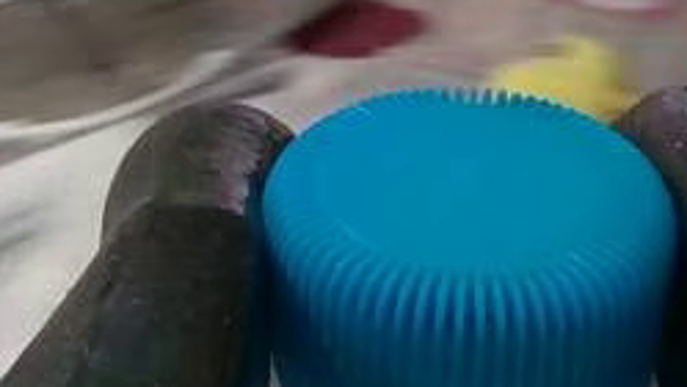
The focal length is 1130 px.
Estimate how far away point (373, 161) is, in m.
0.08
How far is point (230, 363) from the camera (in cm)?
6.5
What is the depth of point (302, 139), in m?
0.08
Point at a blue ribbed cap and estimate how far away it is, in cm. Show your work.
Position in the image: (467, 244)
Endpoints: (274, 288), (666, 288)
Size in pixels = 666 - 274 = 392 px
Actual size: about 2.6 cm
Distance = focal length * actual size / size in pixels = 1130 * 2.6 / 392 = 7.5 cm
